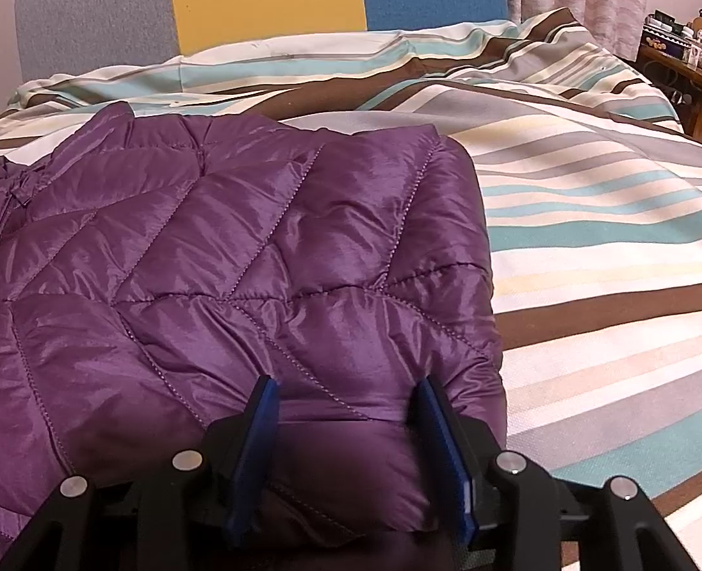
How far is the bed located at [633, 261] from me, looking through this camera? About 6.6 inches
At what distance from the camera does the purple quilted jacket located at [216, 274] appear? About 5.5 inches
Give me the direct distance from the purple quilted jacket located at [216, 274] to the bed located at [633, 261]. About 7.8 inches
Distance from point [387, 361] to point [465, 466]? About 1.8 inches
